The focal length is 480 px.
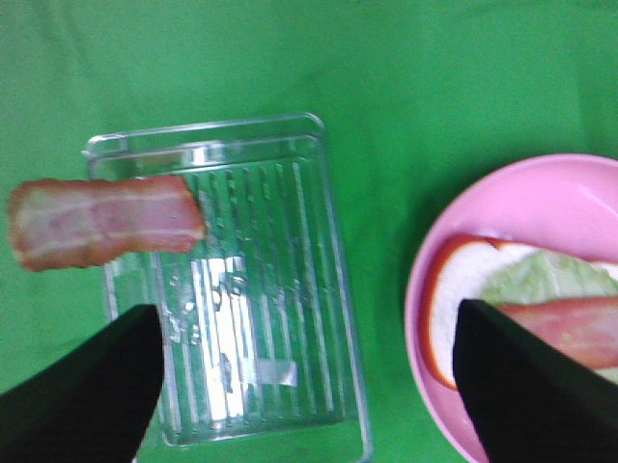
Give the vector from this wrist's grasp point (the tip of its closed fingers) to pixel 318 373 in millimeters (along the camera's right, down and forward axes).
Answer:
(7, 75, 192)

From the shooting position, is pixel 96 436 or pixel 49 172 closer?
pixel 96 436

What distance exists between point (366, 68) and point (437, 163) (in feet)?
0.262

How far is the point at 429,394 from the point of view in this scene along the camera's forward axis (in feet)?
0.949

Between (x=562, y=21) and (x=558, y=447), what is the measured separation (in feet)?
1.090

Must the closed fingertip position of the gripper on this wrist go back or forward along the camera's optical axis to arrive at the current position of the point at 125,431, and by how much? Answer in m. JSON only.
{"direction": "back", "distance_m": 0.023}

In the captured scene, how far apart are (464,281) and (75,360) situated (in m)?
0.251

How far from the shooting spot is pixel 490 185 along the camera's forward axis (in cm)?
29.5

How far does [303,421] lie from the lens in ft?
1.023

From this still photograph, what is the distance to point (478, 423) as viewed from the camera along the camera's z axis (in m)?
0.108

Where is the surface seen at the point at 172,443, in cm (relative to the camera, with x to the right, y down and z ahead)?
(-8.6, 14.9, 30.7)

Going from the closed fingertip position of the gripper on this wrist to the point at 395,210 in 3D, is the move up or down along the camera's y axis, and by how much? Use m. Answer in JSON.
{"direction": "up", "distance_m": 0.032}

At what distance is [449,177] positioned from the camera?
32.2 cm

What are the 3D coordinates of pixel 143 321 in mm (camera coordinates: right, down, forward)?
(-36, 25, 106)

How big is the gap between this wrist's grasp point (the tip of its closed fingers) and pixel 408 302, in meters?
0.179

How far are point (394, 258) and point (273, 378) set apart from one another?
112 mm

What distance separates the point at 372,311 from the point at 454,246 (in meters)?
0.068

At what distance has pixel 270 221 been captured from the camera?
315 millimetres

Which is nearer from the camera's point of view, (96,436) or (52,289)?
(96,436)

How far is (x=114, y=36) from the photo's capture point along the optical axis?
31.2cm

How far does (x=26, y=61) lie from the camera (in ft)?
1.013

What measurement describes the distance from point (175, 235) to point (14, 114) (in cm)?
12.8

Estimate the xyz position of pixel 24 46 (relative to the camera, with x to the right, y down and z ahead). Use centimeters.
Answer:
(-18.2, -10.5, 30.9)

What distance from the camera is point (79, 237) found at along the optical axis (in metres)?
0.240

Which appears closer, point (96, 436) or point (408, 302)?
point (96, 436)

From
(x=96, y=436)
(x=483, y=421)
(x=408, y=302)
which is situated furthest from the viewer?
(x=408, y=302)

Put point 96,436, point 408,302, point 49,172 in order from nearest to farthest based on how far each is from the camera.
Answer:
point 96,436, point 408,302, point 49,172
